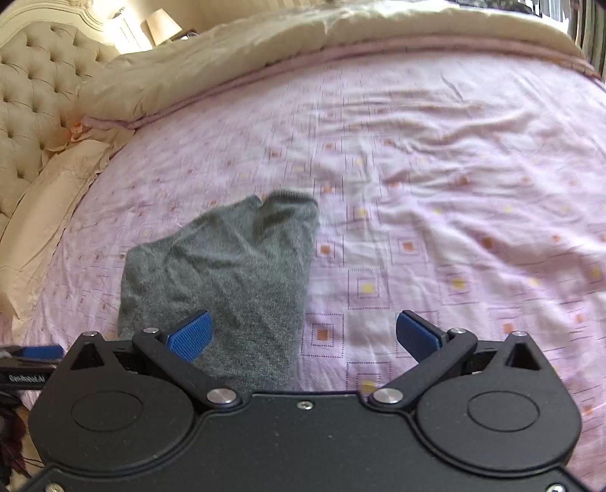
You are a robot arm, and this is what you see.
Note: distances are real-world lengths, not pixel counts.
| dist point (541, 161) to point (309, 287) | 334mm |
| nearer of point (142, 435) and point (541, 161) | Point (142, 435) |
| point (309, 287) depth | 265mm |
| point (428, 202) to point (323, 376) depth separation | 63mm |
| more distant of point (189, 257) / point (383, 58) | Point (383, 58) |
